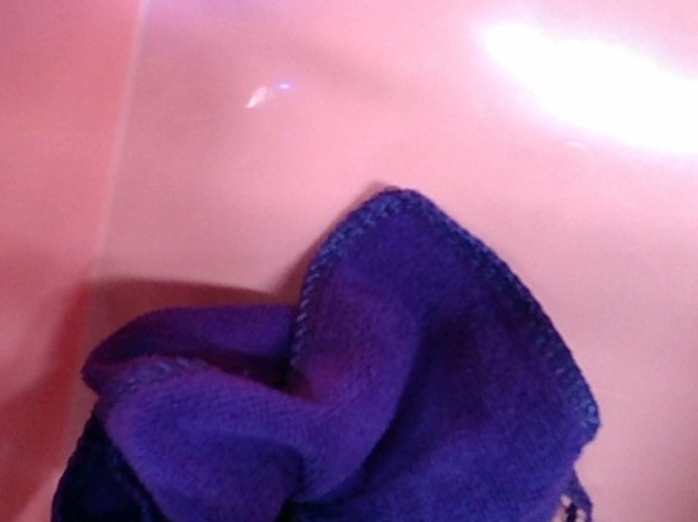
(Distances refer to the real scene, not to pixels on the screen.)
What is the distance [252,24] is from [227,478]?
0.100 meters

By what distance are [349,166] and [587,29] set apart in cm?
6.3

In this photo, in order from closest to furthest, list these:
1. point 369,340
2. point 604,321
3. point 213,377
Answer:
point 213,377 < point 369,340 < point 604,321

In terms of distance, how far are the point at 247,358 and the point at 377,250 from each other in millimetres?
42

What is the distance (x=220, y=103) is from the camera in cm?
15.4

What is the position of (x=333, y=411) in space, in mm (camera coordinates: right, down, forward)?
(-3, 32, 138)

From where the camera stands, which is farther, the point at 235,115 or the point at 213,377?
the point at 235,115

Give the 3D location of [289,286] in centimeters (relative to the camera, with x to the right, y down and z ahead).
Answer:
(-1.6, 0.7, 17.1)

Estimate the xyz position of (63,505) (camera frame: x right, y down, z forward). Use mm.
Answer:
(-64, 55, 139)

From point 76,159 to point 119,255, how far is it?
3.4cm

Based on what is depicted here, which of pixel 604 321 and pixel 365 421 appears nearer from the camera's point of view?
pixel 365 421

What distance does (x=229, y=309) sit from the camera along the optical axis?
6.38 inches

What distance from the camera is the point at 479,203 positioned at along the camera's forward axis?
16.8cm

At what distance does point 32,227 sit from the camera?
0.406ft

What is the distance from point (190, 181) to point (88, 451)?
68 mm

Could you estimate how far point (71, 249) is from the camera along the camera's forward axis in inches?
5.73

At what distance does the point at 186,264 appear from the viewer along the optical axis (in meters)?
0.166

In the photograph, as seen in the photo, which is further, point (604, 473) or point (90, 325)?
point (604, 473)

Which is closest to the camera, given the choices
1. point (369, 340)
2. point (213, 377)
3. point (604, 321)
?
point (213, 377)

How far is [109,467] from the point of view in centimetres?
13.8

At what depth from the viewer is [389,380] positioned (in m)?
0.149

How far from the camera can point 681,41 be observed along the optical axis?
16.1 cm
